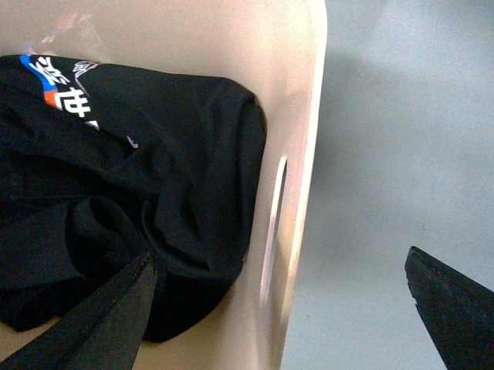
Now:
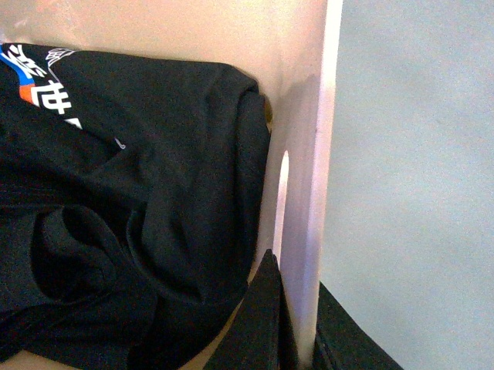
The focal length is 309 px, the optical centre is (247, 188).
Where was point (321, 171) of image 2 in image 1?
moved
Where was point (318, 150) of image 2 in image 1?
moved
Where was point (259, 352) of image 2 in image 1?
on the gripper
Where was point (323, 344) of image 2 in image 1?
on the gripper
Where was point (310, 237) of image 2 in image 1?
moved
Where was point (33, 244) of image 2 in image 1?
moved
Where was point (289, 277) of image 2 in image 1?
on the gripper
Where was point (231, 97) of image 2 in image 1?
moved
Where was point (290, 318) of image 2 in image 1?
on the gripper
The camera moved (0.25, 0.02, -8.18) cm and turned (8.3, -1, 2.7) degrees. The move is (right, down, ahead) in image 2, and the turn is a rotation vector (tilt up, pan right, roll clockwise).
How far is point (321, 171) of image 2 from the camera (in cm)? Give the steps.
Match in image 1: it moved, so can't triangulate
Depth by eye ~ 6.7 cm
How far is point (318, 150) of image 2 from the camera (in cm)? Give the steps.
Match in image 1: it moved, so can't triangulate
Depth by eye ~ 6.7 cm
